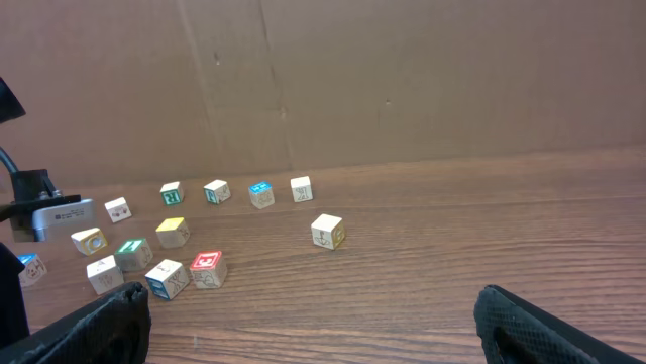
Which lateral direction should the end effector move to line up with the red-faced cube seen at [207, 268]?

left

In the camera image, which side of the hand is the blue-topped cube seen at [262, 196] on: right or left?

left

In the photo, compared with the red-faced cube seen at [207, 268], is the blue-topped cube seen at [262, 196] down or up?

up

